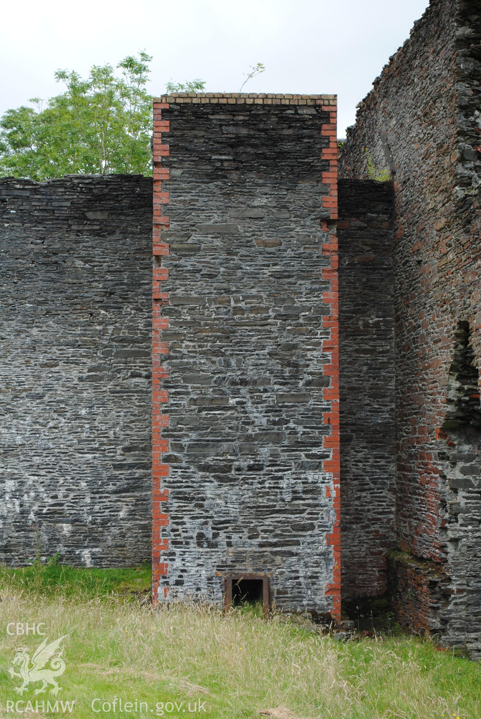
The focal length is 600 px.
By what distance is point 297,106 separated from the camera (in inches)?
325

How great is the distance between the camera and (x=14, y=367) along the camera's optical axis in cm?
939

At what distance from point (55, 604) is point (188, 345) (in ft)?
12.3

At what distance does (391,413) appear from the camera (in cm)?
945

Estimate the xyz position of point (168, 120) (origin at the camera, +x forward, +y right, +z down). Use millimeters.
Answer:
(8172, -982, -3255)

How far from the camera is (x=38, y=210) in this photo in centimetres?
952

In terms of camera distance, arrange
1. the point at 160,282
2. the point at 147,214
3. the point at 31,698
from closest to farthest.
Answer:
1. the point at 31,698
2. the point at 160,282
3. the point at 147,214

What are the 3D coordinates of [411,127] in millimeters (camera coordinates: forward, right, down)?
(9047, 2582, -3494)

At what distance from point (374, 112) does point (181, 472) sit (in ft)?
23.9

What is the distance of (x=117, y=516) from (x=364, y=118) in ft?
27.7

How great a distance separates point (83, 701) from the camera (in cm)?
478

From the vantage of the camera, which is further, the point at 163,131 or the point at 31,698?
the point at 163,131

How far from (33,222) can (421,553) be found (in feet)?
25.1

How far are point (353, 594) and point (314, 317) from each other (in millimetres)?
4371

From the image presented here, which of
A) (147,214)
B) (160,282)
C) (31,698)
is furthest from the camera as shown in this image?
(147,214)

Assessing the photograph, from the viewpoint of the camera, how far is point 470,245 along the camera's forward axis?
716 centimetres

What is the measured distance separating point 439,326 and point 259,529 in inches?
140

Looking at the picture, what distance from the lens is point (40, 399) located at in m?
9.34

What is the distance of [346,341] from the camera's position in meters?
9.56

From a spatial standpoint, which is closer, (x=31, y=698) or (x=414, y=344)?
(x=31, y=698)

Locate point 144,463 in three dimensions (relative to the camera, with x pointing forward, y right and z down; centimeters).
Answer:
(937, -150, 163)

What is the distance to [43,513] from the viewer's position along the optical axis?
916 centimetres
